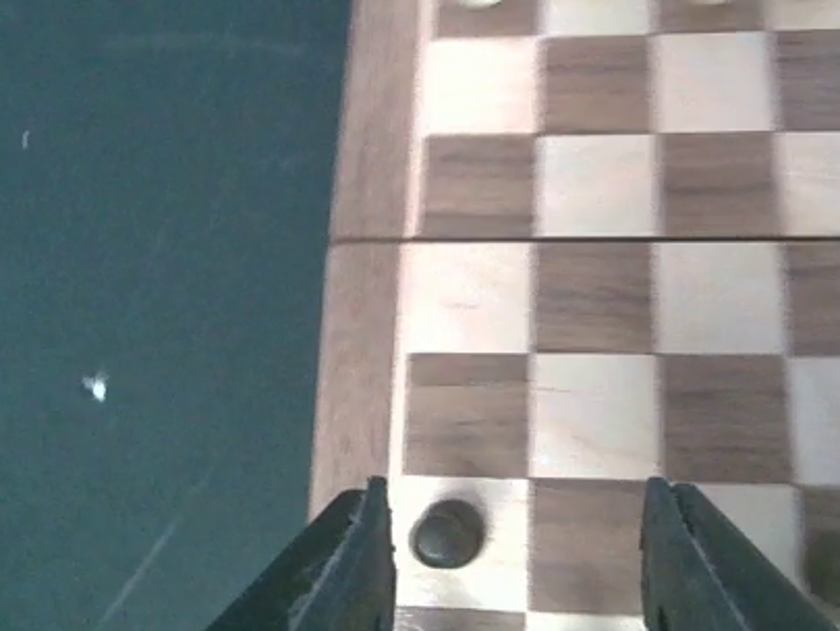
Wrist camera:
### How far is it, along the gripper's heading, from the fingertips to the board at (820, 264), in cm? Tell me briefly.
The board: 10.6 centimetres.

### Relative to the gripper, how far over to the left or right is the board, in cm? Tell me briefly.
Best guess: 7.5 centimetres to the right.

